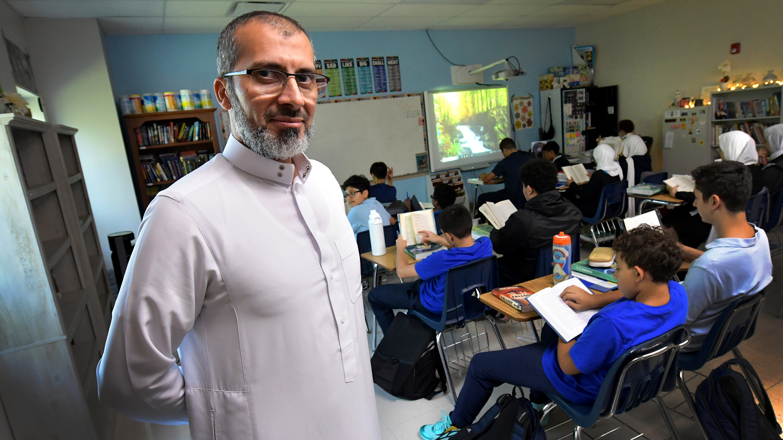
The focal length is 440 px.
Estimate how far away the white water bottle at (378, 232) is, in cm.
293.2
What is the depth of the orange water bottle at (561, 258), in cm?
207.4
